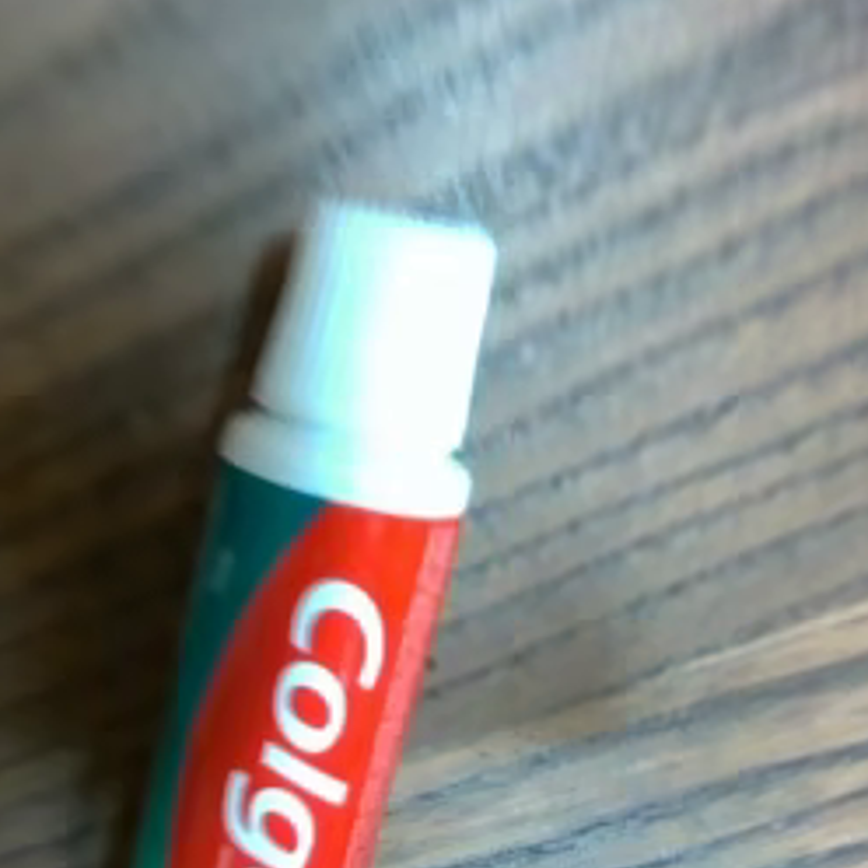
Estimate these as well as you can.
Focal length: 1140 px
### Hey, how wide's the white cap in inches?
0.7 inches.

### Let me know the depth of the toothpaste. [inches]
3.7 inches.

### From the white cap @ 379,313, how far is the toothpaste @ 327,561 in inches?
0.8 inches.

